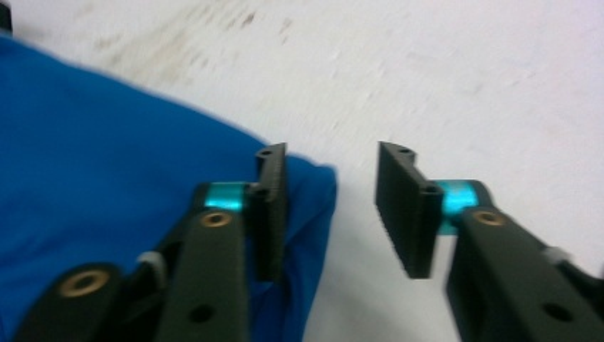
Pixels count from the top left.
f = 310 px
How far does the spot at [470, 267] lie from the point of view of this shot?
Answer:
6 centimetres.
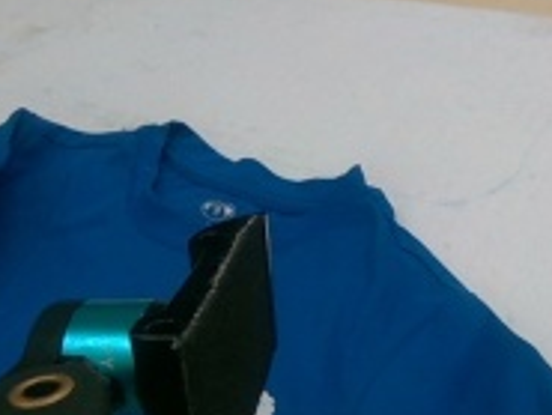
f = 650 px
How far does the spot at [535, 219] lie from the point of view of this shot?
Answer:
27 centimetres.
